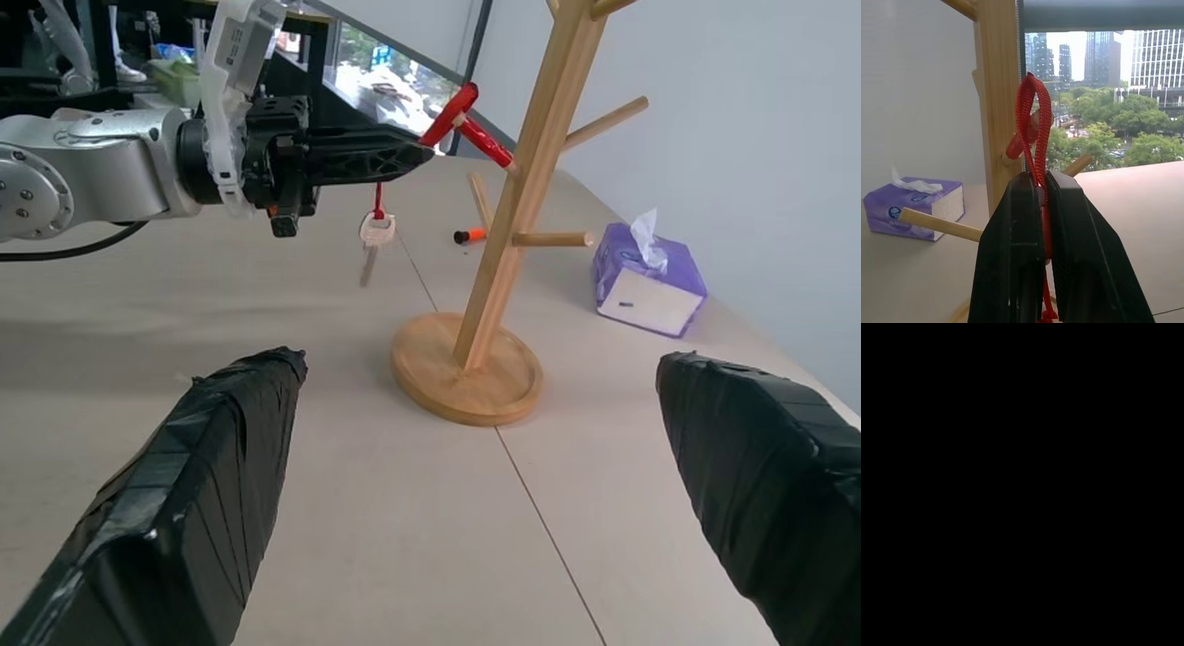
So how far is the point at [1137, 239] from the point at [991, 146], in cm?
29.1
So how far away from us is the point at [1048, 113] in this picture, in cm?
9.1
What distance is the point at [1182, 214] from the camera at, in cm?
42.9
please estimate depth for the point at [991, 146]
Measure in cm.
16.2
